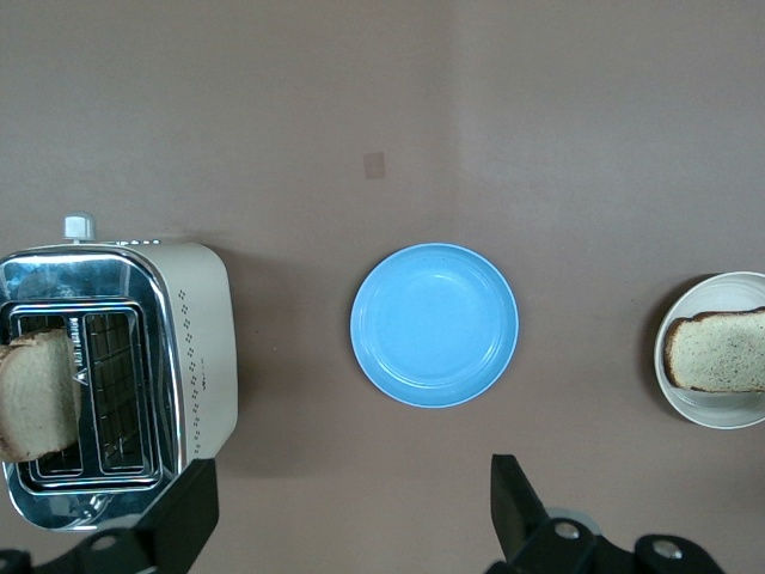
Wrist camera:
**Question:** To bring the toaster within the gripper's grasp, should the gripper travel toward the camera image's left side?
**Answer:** yes

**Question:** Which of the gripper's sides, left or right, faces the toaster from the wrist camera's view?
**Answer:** left

